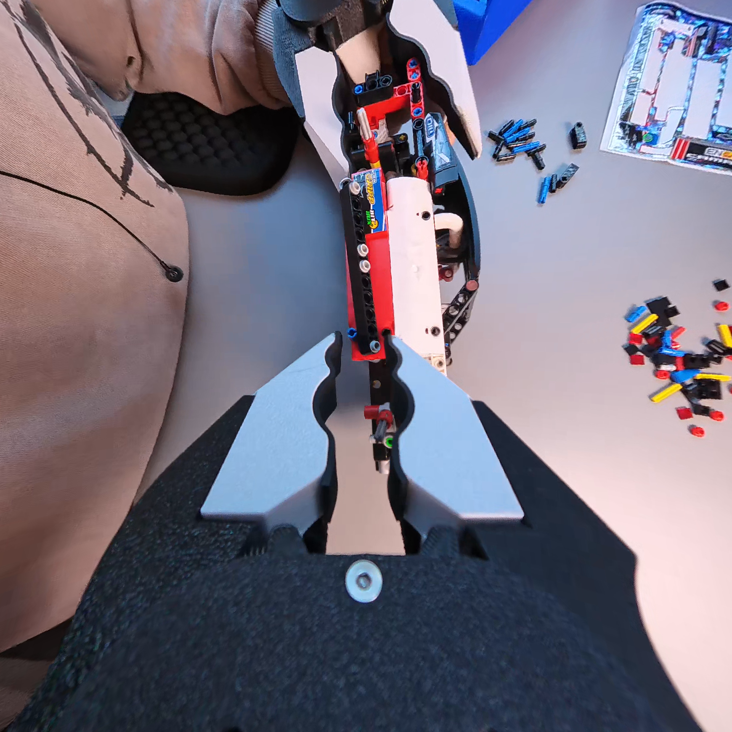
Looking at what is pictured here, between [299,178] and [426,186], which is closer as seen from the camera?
[426,186]

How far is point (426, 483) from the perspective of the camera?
69mm

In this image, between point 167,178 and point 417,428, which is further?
point 167,178

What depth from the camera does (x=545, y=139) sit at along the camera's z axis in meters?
0.289

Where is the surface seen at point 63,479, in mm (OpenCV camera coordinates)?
(-185, 70, 188)

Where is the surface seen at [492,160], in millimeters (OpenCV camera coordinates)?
(119, -195, 291)

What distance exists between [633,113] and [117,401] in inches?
19.77

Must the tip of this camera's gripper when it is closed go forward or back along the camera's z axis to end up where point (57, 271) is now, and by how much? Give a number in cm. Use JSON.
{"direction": "forward", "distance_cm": 2.6}

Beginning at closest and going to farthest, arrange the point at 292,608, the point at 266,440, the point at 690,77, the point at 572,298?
the point at 292,608 → the point at 266,440 → the point at 572,298 → the point at 690,77

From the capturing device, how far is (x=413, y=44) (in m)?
0.174

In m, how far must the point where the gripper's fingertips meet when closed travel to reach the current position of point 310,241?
0.184

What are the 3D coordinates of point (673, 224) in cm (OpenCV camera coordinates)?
(26.6, -12.3, 26.6)

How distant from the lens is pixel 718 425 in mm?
239

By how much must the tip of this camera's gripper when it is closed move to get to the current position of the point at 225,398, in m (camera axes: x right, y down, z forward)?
(-0.127, 0.044, 0.125)

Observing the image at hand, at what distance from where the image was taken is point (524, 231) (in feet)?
0.911

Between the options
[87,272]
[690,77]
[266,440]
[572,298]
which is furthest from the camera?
[690,77]

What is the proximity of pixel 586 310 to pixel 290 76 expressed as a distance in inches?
10.94

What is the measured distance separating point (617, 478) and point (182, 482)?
0.979 ft

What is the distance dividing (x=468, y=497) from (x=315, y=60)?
25.0 cm

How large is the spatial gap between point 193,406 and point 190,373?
3.1 centimetres

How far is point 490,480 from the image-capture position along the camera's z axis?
0.070m

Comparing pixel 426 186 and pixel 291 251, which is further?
pixel 291 251

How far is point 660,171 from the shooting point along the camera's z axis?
275 millimetres

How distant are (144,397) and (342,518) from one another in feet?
0.605

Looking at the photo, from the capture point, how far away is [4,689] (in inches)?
13.98

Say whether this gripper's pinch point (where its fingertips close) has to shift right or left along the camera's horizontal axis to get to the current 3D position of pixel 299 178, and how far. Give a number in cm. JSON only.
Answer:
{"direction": "left", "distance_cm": 6.7}

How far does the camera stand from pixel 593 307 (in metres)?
0.262
